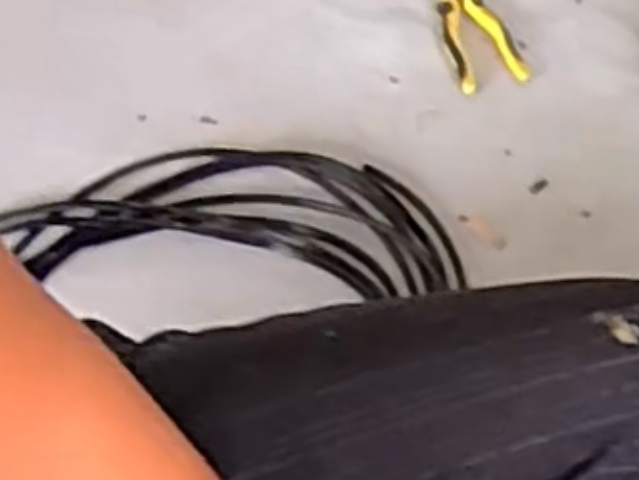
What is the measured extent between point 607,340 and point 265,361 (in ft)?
0.477

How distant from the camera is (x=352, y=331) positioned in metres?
0.529

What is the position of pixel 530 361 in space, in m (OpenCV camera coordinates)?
(0.088, 0.052, 0.500)

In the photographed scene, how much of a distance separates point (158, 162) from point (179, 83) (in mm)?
95

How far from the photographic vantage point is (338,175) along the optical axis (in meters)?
1.161

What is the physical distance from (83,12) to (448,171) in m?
0.415

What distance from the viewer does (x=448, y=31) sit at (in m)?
1.245

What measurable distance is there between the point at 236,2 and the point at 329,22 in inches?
3.83

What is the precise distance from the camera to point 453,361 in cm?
50.2

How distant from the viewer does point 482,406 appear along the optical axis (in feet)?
1.624

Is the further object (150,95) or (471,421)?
(150,95)

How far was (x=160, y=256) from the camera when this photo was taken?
1.134 meters

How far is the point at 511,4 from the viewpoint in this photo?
1.292 meters

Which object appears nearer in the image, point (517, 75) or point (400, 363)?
point (400, 363)

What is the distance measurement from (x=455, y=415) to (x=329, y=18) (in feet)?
2.757

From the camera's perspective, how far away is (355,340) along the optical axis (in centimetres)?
52.1

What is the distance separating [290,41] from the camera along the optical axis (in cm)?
125.5

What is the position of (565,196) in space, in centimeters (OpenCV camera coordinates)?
(24.0, -4.1, 115.6)

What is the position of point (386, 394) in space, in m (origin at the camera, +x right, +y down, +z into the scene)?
(0.028, 0.063, 0.499)

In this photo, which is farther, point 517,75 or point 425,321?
point 517,75

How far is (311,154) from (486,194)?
6.88 inches
